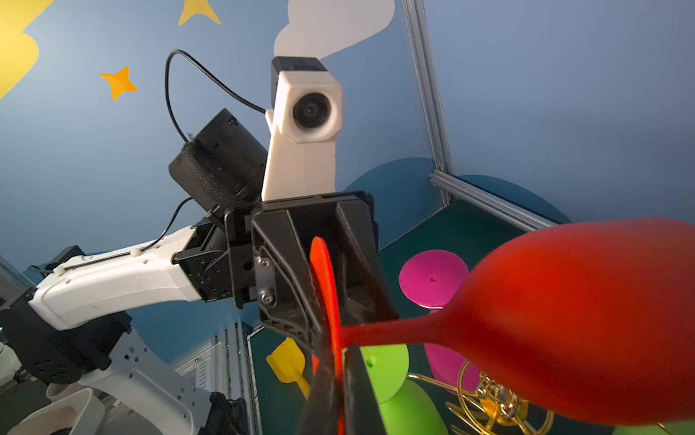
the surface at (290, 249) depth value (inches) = 6.4
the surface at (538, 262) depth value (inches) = 5.0
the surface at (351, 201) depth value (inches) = 7.2
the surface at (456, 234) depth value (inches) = 32.6
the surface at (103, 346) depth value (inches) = 14.4
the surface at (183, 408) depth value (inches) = 18.2
